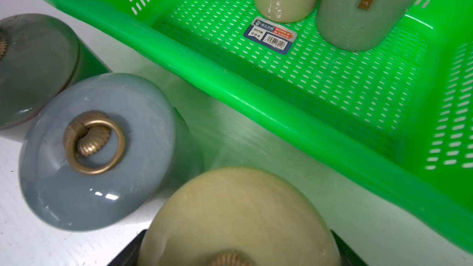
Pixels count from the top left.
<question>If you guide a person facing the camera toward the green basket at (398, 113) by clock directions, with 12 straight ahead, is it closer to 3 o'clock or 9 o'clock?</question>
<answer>9 o'clock</answer>
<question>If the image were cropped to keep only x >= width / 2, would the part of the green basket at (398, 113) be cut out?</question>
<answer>no</answer>
